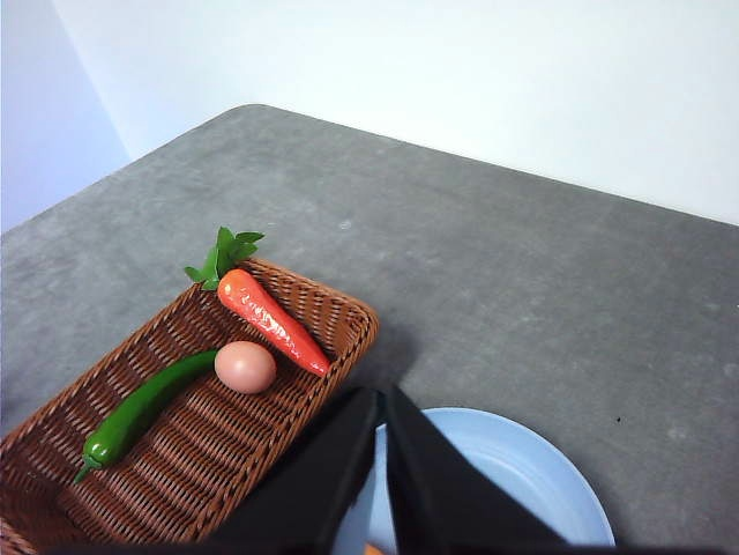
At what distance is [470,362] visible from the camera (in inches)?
18.71

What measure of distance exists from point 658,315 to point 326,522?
496mm

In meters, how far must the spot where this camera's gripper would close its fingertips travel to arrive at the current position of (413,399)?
0.342

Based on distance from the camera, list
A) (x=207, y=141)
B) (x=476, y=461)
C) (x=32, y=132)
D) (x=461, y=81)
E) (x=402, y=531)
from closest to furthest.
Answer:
(x=402, y=531) < (x=476, y=461) < (x=461, y=81) < (x=207, y=141) < (x=32, y=132)

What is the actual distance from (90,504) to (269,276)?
0.762 feet

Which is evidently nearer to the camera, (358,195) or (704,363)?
(704,363)

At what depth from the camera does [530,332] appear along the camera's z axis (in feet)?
1.615

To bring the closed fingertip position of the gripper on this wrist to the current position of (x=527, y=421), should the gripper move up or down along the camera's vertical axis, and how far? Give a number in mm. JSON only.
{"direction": "down", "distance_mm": 89}

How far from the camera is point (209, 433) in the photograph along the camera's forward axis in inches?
17.26

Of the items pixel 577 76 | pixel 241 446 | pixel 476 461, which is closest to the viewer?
pixel 476 461

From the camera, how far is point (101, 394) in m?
0.432

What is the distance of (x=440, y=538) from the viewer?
6.6 cm

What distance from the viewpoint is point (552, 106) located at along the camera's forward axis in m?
0.618

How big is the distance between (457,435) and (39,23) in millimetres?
1191

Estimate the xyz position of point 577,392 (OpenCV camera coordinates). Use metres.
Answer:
(0.167, 0.098, 0.437)

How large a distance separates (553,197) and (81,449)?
560 millimetres

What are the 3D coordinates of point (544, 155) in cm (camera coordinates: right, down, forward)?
(21.0, -15.3, 66.3)

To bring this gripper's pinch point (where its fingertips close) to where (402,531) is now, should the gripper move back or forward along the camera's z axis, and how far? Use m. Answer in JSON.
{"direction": "back", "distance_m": 0.028}

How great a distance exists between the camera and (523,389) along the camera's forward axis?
17.62 inches

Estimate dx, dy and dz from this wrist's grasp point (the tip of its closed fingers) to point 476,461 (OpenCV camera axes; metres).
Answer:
(0.072, 0.109, 0.267)

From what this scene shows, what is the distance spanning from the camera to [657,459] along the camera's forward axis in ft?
1.270

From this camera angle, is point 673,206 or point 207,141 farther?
point 207,141

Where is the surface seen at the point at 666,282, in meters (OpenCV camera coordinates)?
(0.283, 0.007, 0.514)

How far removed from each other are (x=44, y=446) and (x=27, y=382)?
0.552ft

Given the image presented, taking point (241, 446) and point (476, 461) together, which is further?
point (241, 446)

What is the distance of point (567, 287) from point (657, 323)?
87 millimetres

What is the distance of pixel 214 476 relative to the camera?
0.408 m
